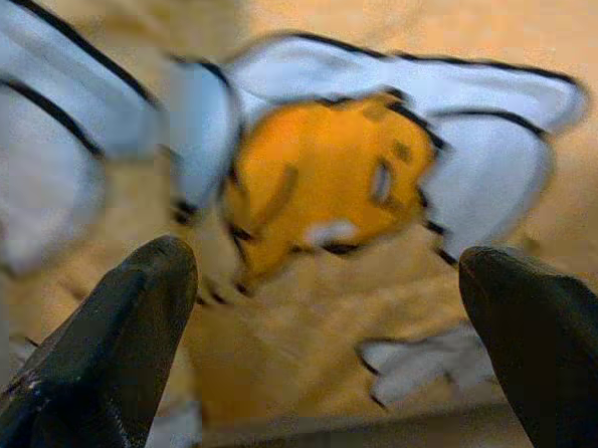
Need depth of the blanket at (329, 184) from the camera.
28.0 cm.
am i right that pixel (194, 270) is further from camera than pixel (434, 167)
no
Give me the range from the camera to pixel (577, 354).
The camera is 6.6 cm from pixel (577, 354).
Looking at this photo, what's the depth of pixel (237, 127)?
27.3 cm or so.
